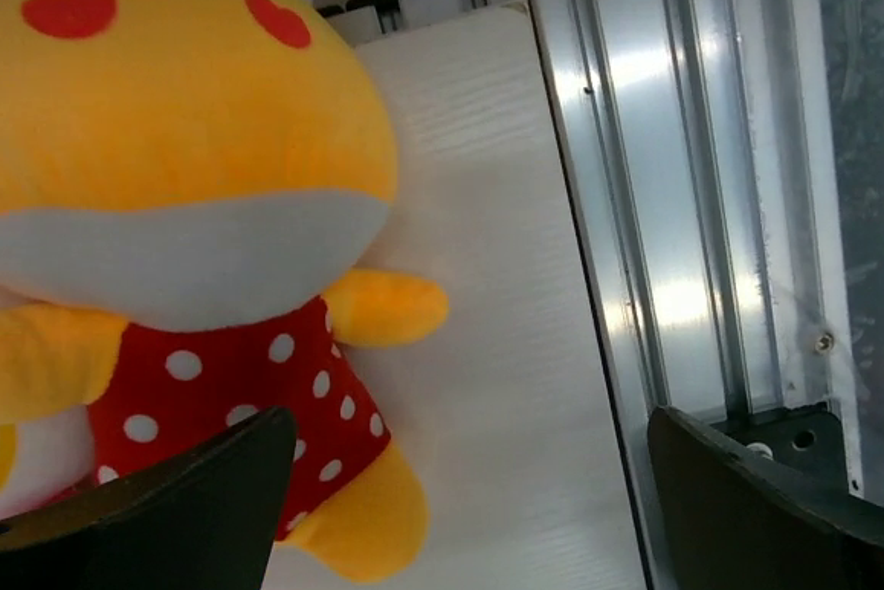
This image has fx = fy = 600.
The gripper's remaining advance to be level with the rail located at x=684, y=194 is 9 cm.
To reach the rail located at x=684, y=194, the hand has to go right.
